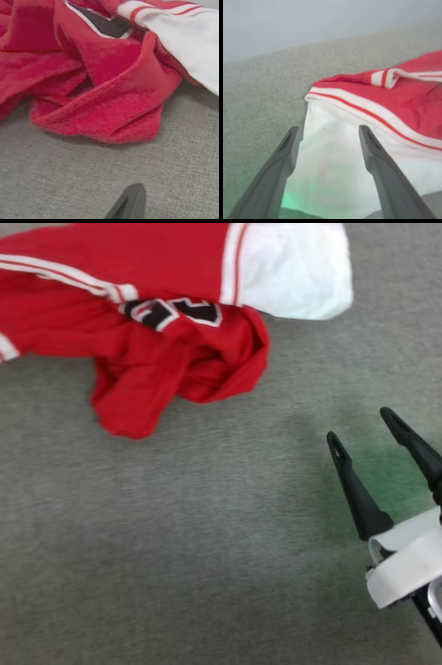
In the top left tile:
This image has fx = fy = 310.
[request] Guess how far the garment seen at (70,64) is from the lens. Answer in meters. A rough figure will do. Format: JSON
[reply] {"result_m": 0.21}
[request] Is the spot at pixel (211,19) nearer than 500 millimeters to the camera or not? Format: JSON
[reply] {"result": true}
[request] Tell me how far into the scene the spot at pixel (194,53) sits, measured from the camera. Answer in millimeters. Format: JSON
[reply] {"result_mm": 200}
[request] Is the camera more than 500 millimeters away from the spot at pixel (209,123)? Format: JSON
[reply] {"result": false}
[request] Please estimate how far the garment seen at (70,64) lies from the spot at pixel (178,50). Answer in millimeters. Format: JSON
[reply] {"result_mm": 68}
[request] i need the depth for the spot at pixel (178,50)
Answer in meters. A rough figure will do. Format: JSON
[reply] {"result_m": 0.20}
